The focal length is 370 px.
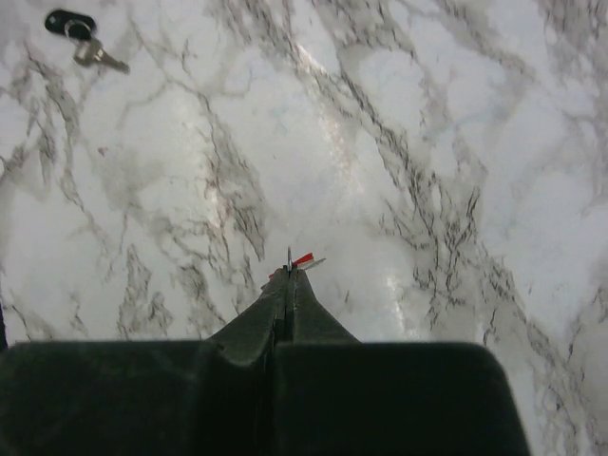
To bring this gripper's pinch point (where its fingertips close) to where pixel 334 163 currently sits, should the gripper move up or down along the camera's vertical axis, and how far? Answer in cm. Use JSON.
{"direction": "up", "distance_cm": 6.7}

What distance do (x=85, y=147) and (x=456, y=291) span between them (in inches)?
11.70

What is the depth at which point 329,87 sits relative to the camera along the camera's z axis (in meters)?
0.27

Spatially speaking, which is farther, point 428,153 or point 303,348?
point 428,153

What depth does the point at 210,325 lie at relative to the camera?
262 millimetres

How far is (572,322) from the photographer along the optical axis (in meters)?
0.23

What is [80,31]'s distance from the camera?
302 millimetres

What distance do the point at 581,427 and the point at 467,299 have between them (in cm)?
9.9

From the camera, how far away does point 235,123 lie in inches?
10.95

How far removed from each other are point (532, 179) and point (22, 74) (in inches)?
15.93

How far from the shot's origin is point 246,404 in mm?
52

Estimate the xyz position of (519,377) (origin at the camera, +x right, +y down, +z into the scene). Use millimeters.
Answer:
(134, 93, 233)

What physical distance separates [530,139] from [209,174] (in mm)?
226

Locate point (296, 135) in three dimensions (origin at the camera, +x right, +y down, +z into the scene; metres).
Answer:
(-0.007, -0.069, 0.271)

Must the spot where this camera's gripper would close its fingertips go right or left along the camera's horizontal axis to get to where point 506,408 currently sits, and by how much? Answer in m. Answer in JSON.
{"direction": "right", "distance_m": 0.023}

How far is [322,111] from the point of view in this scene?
0.27m

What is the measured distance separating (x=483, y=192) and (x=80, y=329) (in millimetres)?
304

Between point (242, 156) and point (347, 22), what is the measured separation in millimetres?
127

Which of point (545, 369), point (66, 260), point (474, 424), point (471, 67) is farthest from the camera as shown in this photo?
point (66, 260)

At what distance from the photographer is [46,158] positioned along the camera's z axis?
0.969 ft

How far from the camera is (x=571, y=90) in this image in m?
0.25

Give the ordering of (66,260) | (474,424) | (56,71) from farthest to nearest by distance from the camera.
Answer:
(56,71) → (66,260) → (474,424)

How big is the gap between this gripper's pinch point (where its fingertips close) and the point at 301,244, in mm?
112

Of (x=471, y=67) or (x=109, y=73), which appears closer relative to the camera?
(x=471, y=67)

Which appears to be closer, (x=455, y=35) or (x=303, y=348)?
(x=303, y=348)

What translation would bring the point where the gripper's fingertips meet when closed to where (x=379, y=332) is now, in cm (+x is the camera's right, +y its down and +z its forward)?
(5.4, 4.9, 9.8)

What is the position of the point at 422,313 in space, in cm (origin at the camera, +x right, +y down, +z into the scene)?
(7.6, 5.5, 24.5)
